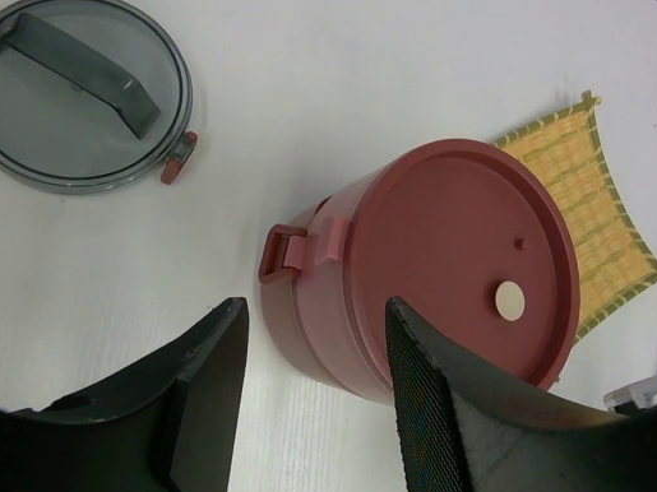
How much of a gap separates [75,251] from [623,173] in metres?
0.563

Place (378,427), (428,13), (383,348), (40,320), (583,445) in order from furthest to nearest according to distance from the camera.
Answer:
(428,13), (378,427), (40,320), (383,348), (583,445)

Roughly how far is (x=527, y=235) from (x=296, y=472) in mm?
238

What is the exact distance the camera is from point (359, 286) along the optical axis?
226 mm

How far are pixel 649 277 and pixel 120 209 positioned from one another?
1.732 feet

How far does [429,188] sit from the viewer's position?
258mm

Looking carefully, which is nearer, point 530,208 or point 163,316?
point 530,208

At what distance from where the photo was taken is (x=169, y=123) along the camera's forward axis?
329mm

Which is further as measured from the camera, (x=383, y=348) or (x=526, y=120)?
(x=526, y=120)

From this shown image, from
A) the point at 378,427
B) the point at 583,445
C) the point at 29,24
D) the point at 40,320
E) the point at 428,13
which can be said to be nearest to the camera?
the point at 583,445

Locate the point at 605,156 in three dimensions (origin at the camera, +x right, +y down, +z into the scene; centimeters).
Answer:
(30.7, -10.0, 56.0)

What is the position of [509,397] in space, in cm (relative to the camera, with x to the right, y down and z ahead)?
(2.8, 2.3, 7.8)

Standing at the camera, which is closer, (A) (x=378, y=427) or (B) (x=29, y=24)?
(B) (x=29, y=24)

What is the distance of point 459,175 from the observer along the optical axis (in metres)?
0.268

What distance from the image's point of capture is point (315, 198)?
40.6 cm

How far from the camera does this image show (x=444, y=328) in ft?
0.827

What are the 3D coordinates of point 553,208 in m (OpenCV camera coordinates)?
(0.126, -0.021, 0.284)

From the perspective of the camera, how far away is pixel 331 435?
1.263ft

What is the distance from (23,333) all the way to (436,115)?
381 mm

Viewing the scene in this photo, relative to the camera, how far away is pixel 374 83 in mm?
446

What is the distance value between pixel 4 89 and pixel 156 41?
105 millimetres

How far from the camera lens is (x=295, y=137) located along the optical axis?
0.407 m

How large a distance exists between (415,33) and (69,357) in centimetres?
40.3
